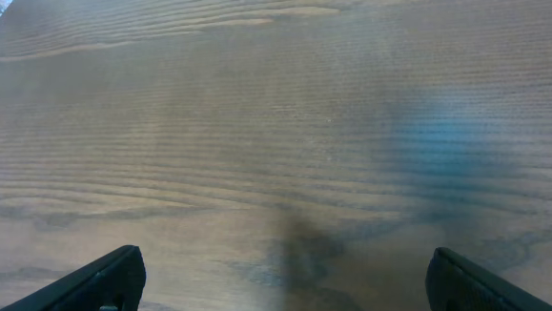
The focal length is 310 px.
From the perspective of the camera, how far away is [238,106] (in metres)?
0.25

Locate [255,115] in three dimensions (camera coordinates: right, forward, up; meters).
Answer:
(-0.016, 0.242, 0.031)

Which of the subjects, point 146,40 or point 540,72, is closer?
point 540,72

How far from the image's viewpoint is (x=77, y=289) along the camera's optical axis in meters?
0.07

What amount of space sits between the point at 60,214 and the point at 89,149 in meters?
0.06

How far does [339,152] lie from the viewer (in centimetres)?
20.7

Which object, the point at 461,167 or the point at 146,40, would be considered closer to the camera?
the point at 461,167

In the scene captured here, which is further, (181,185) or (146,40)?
(146,40)

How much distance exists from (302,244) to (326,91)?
0.377ft

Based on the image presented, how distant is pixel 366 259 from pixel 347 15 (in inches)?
7.97

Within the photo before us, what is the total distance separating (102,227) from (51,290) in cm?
19.0

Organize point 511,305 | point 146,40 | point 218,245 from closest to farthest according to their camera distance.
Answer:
point 511,305 < point 218,245 < point 146,40

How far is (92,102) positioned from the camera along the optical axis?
1.018ft

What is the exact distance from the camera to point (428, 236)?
6.60 inches

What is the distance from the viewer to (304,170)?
0.682 ft

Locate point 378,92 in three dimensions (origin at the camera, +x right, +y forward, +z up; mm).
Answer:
(74, 219, 45)

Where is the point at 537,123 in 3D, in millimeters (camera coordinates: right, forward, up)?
(155, 178, 19)

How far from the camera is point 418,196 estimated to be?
0.18 metres

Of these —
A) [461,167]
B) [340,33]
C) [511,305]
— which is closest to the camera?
[511,305]

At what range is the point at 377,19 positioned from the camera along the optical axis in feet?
0.83

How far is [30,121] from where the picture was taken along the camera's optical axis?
1.070 ft

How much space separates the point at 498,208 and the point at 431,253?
4.4cm

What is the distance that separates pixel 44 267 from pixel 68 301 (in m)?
0.22
